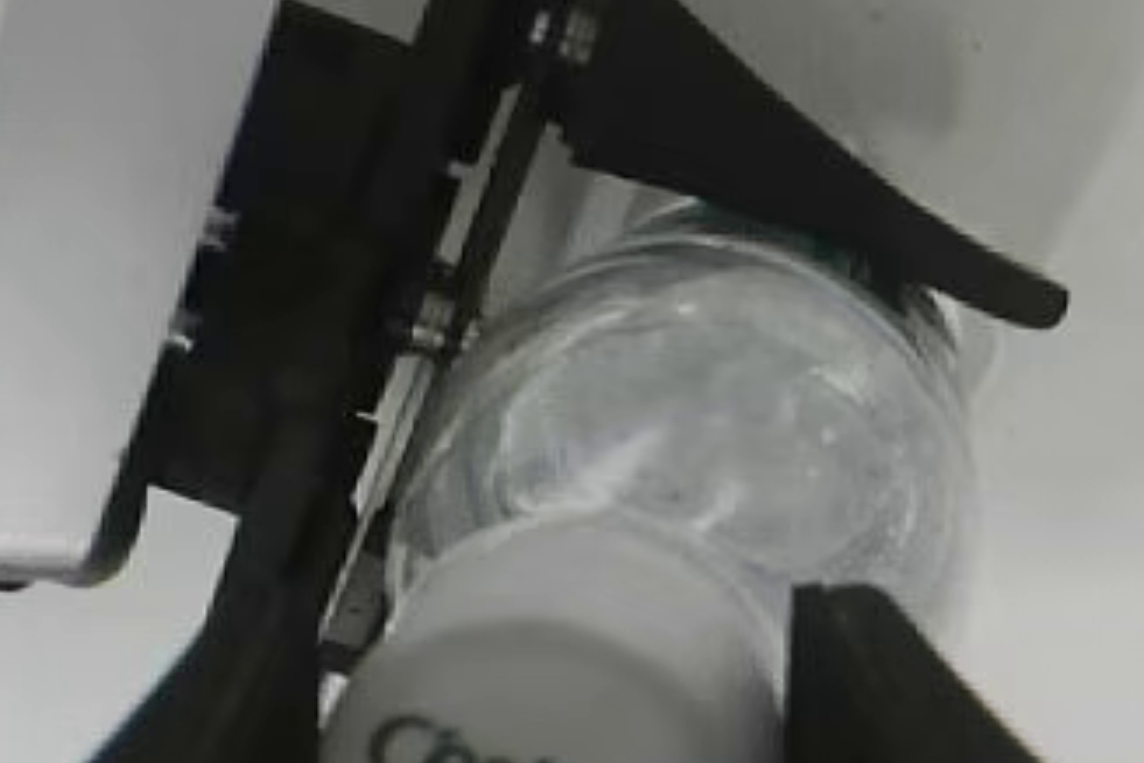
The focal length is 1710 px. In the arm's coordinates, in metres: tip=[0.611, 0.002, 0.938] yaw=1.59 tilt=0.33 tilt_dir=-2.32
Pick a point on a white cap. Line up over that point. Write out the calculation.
White cap: pixel (554, 754)
Where the gripper would land: (559, 715)
Gap right in the picture ≈ 0.004 m
Gap up in the picture ≈ 0.007 m, ignoring height (the point only appears below the landing spot because of the viewpoint)
Picture right, in the arm's axes = (cos(yaw), sin(yaw)) = (cos(1.59), sin(1.59)) = (-0.019, 1.000)
Picture up, in the arm's axes = (-sin(yaw), cos(yaw)) = (-1.000, -0.019)
Move = gap right × picture right + gap up × picture up = 0.004 × (-0.019, 1.000) + 0.007 × (-1.000, -0.019) = (-0.007, 0.004) m
New position = tip + move = (0.611, 0.002) + (-0.007, 0.004) = (0.604, 0.006) m
Length of the move = √((-0.007)² + 0.004²) = 0.008 m
Already lined up (within 0.02 m)? 0.008 < 0.02, so yes
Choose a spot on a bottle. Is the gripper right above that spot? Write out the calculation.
Bottle: pixel (711, 421)
Where the gripper would land: (559, 715)
Gap right in the picture ≈ 0.005 m
Gap up in the picture ≈ 0.013 m
Picture right, in the arm's axes = (cos(yaw), sin(yaw)) = (cos(1.59), sin(1.59)) = (-0.019, 1.000)
Picture up, in the arm's axes = (-sin(yaw), cos(yaw)) = (-1.000, -0.019)
Move = gap right × picture right + gap up × picture up = 0.005 × (-0.019, 1.000) + 0.013 × (-1.000, -0.019) = (-0.013, 0.005) m
New position = tip + move = (0.611, 0.002) + (-0.013, 0.005) = (0.598, 0.007) m
Length of the move = √((-0.013)² + 0.005²) = 0.014 m
Lined up (within 0.02 m)? 0.014 < 0.02, so yes
